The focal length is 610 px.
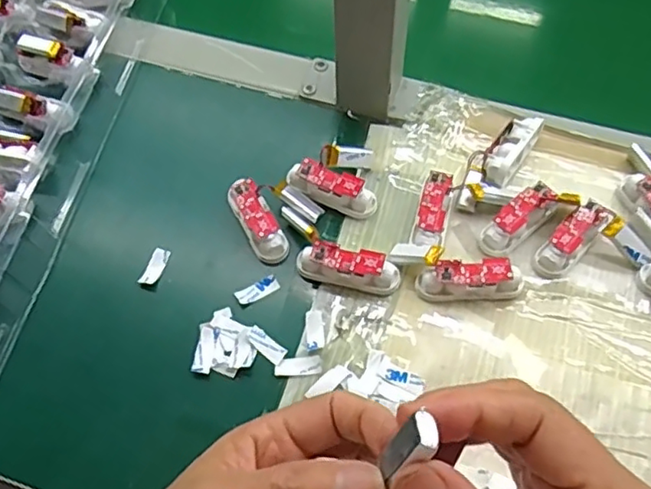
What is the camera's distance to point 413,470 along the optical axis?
0.181 m

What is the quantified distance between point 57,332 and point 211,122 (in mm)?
178

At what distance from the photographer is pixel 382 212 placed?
0.402 meters

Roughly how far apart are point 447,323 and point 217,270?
145 mm

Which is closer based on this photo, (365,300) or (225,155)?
(365,300)

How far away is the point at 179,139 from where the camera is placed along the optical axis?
43.4 centimetres

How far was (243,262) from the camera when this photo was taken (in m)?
0.385

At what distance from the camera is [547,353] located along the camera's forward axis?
1.152ft

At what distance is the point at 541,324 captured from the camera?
36.1 centimetres

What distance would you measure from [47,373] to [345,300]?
0.589 feet

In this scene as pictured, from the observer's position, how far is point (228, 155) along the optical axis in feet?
1.394

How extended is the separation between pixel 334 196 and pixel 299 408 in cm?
18.1

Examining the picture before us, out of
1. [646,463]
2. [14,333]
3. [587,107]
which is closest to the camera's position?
[646,463]

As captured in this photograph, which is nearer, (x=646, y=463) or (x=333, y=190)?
(x=646, y=463)

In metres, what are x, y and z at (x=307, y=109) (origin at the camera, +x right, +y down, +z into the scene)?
(-0.013, -0.099, 0.452)

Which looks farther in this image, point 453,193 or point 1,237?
point 453,193

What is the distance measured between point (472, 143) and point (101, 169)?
259 millimetres

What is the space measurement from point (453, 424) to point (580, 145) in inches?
11.57

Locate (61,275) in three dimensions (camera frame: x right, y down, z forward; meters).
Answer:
(-0.166, 0.019, 0.384)

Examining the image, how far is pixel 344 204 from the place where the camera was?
401 millimetres

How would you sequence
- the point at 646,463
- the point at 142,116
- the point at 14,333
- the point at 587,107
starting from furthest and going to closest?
the point at 587,107 > the point at 142,116 > the point at 14,333 > the point at 646,463

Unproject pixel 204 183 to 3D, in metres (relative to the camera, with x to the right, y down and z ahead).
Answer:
(-0.083, -0.041, 0.416)

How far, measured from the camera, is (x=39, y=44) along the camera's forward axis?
1.480ft
